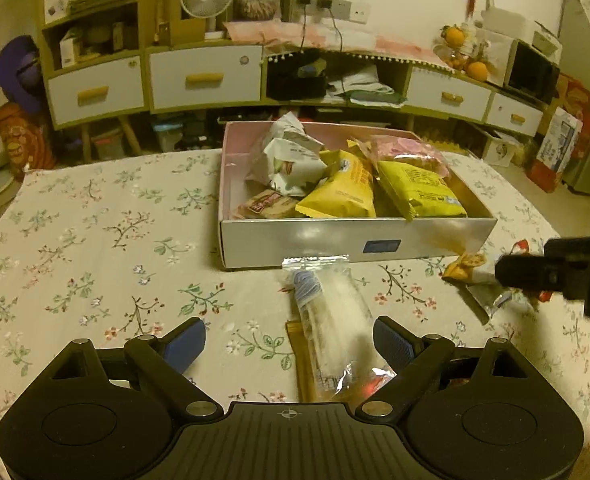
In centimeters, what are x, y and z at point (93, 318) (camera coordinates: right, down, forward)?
(-14.9, 5.8, 18.1)

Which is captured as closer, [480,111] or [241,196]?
[241,196]

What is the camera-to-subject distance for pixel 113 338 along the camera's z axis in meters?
0.17

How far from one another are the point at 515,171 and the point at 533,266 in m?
1.63

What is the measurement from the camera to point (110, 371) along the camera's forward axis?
8.0cm

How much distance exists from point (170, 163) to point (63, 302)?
0.22 metres

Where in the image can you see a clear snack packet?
(335, 321)

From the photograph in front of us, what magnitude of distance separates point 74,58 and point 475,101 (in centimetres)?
156.9

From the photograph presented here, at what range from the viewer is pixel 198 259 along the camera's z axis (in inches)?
9.25

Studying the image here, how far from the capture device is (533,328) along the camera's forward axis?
0.20m

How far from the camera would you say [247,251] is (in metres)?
0.22

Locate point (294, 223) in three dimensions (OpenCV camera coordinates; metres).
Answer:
(0.000, -0.011, 0.204)

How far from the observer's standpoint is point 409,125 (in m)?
1.13

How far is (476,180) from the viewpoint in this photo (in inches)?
15.55

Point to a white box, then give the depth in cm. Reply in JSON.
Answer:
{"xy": [329, 244], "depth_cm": 22.2}

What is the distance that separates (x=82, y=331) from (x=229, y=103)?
2.932 ft

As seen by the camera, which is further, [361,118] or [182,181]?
[361,118]

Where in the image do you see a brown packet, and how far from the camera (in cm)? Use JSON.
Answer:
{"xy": [299, 357], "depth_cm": 17.7}

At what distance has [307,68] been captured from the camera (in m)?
0.85

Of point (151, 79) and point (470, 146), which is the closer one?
point (151, 79)
